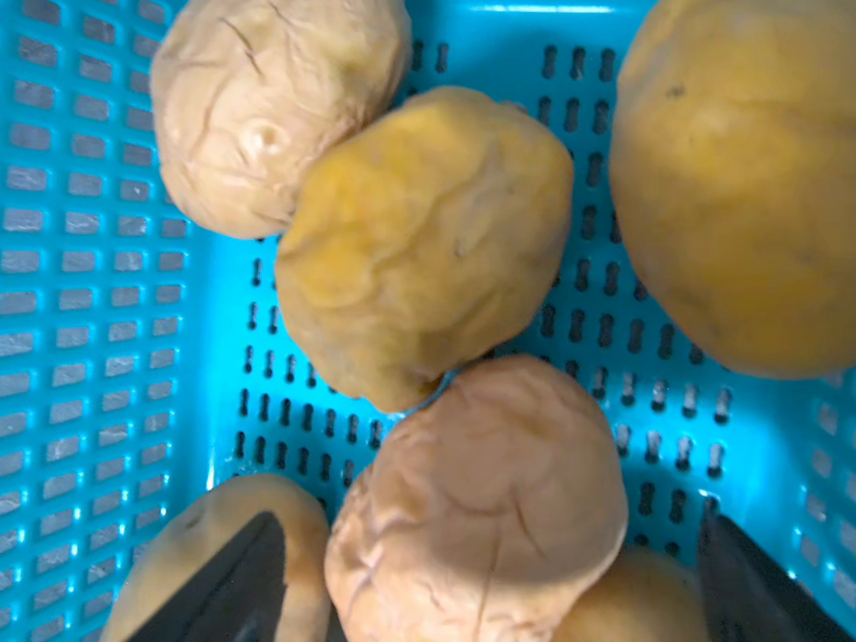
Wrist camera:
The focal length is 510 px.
1. Facing the lens head-on, would the potato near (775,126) be off to your left or right?
left
2. Which answer, right or left, is the true side of the gripper where the potato sits in the camera view?
right
